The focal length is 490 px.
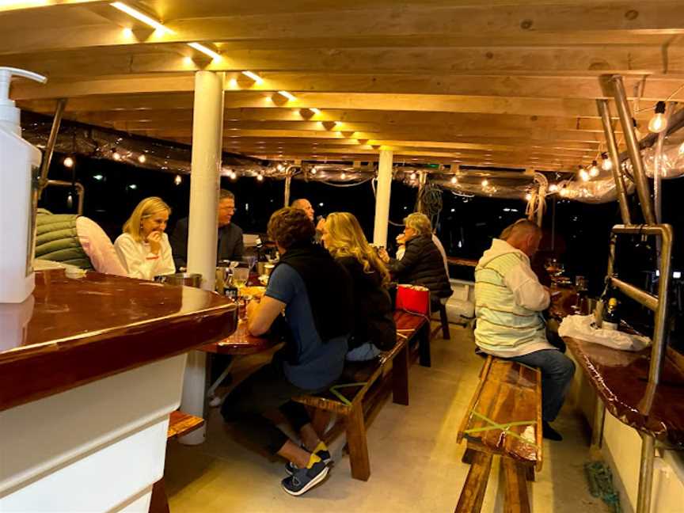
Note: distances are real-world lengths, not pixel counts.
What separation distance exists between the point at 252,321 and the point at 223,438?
1082mm

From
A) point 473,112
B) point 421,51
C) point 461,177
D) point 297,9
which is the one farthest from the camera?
point 461,177

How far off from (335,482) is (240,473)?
0.53 metres

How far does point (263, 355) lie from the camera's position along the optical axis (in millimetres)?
4777

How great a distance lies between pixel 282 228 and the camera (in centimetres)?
256

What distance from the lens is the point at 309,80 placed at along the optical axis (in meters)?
3.48

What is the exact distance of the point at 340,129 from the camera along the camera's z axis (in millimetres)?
5203

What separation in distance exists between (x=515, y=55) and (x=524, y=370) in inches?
76.0

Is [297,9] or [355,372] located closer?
[297,9]

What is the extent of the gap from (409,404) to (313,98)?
2.64m

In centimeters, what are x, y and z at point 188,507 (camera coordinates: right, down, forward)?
(-75, 123, 240)

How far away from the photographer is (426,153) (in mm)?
6578

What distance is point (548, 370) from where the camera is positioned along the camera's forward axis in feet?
10.7

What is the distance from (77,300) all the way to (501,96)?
11.0ft

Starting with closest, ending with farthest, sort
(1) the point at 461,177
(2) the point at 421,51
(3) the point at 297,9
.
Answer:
(3) the point at 297,9
(2) the point at 421,51
(1) the point at 461,177

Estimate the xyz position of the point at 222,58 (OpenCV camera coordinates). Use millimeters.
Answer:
(-716, -1180, 2932)

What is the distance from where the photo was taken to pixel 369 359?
3127mm

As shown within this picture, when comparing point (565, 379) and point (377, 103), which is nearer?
point (565, 379)

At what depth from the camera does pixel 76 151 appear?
590cm

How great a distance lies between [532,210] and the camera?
7.62 metres

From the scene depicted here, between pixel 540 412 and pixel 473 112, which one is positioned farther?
pixel 473 112

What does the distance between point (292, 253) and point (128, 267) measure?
1247mm

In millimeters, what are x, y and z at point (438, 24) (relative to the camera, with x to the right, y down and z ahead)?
(438, -1058, 2236)
